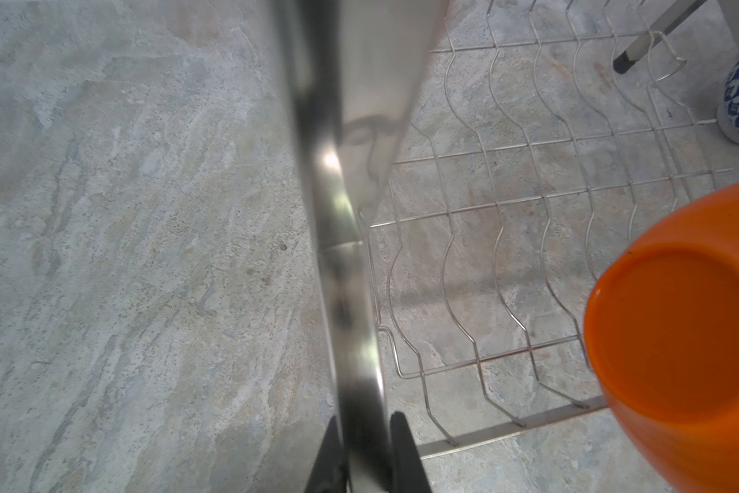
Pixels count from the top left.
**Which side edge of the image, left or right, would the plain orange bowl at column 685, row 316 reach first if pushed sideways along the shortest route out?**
right

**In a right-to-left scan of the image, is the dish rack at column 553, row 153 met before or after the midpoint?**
before

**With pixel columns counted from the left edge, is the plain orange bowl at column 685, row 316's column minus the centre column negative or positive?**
positive

